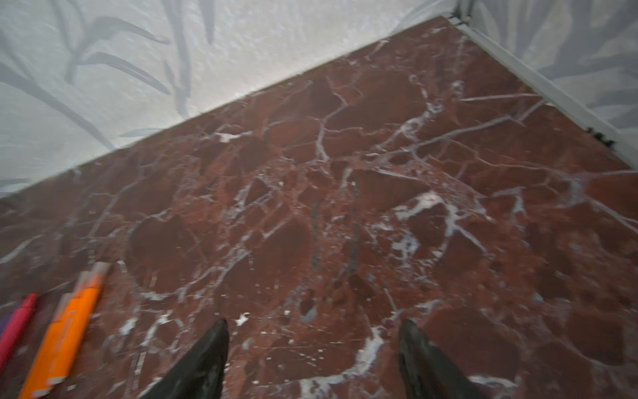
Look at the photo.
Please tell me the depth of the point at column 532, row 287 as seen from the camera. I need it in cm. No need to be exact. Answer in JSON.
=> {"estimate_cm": 19}
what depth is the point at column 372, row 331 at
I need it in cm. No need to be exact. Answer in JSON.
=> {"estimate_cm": 20}
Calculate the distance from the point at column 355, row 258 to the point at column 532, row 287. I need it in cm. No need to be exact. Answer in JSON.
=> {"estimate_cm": 15}
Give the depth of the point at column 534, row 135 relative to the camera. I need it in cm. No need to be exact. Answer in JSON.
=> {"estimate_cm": 25}
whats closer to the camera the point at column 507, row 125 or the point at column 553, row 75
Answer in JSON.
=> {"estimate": "point at column 507, row 125"}
